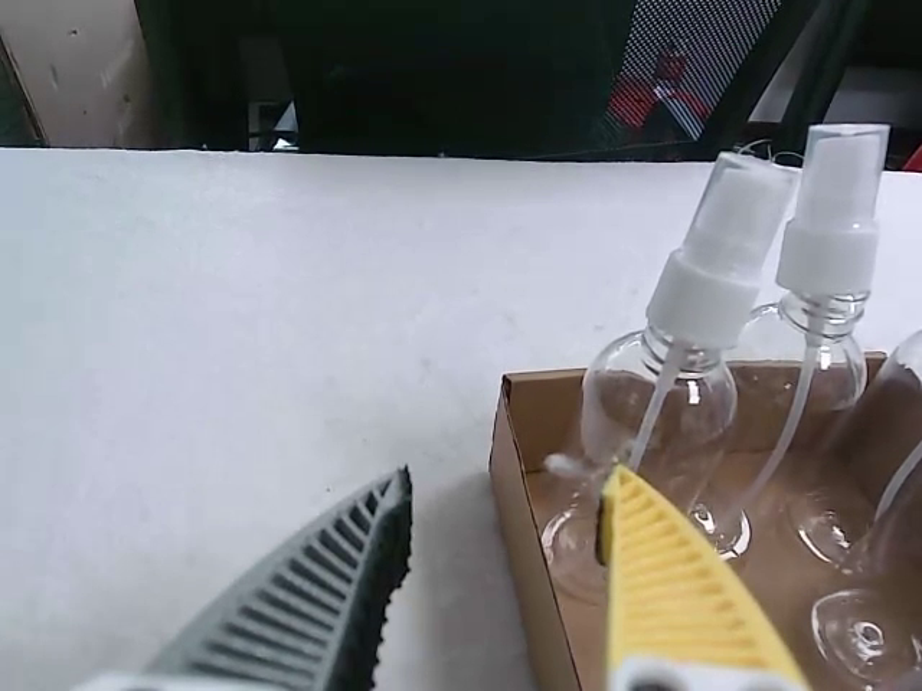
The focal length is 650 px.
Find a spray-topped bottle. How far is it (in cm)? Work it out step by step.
Pixel: (657, 411)
Edge pixels: (596, 360), (735, 396)
Apparent size = √((735 - 596)² + (396 - 360)²) = 144 px
Physical size ≈ 3.8 cm
Depth = focal length · physical size / apparent size = 650 · 3.8 / 144 = 17.2 cm
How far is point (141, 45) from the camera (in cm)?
117.3
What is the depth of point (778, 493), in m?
0.257
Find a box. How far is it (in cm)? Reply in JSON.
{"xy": [539, 402], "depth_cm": 24.1}
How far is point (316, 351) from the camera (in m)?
0.313
